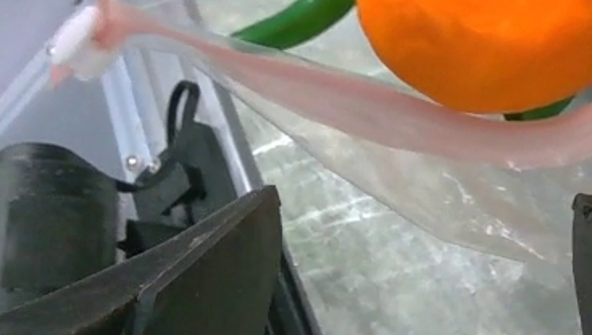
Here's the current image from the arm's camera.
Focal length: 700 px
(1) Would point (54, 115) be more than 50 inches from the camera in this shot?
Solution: No
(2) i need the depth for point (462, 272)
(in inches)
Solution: 11.9 inches
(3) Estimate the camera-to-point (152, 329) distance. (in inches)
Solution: 3.7 inches
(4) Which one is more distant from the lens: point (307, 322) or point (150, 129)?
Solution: Point (150, 129)
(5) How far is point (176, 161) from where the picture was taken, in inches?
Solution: 17.2 inches
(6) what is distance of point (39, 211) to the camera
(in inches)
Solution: 11.7 inches
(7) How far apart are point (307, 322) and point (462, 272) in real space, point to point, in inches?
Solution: 3.6 inches
